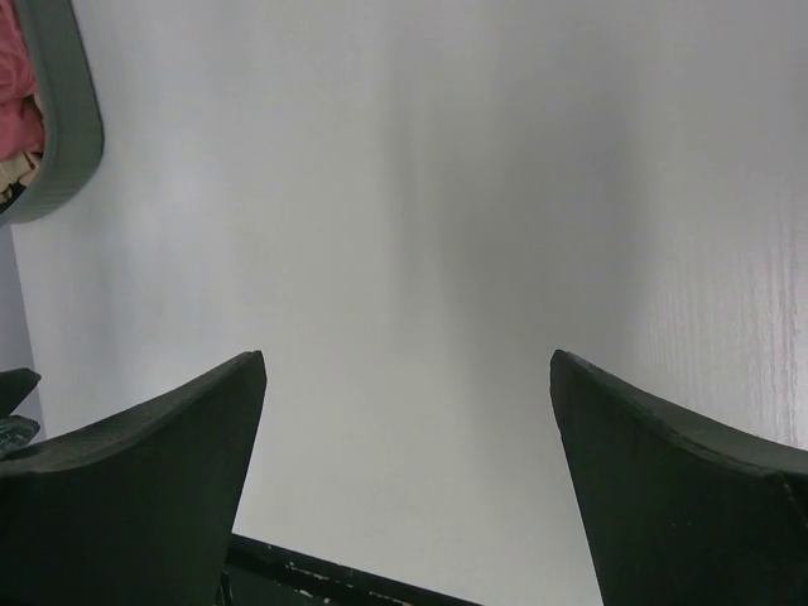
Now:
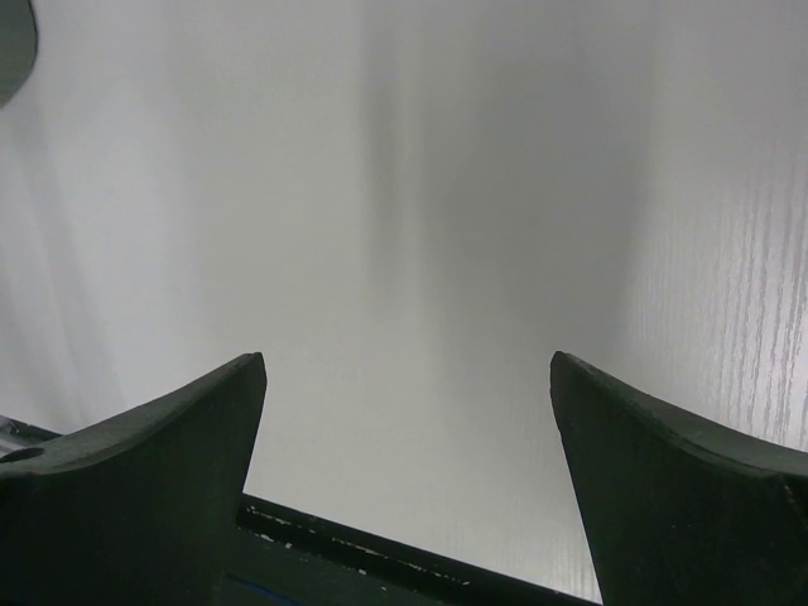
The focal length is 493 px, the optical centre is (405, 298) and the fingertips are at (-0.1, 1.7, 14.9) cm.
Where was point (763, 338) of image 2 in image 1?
[761, 370]
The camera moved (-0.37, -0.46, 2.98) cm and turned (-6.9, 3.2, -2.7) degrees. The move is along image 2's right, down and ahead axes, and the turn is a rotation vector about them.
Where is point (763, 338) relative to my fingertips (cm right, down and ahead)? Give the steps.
Same point in image 1: (761, 370)
Lens distortion: small
Corrected for the turn = (761, 370) rotated by (6.9, -3.2, 2.7) degrees = (715, 324)
Parallax in x = 715 − 763 = -48 px
Pixels from centre = 715 − 405 = 310 px
Depth = (focal length × move right − pixels from centre × move ahead) / parallax = (493 × (-0.37) − 310 × 2.98) / (-48) = (-182.41 − 923.8) / (-48) = -1106.21 / (-48) = 23.0 cm
Right of the camera ≈ 17.1 cm
Down from the camera ≈ 2.0 cm
From the fingertips = (right, down, depth) − fingertips = (17.1, 2.0, 23.0) − (-0.1, 1.7, 14.9) = (17.2, 0.3, 8.1) cm
Between the fingers? no
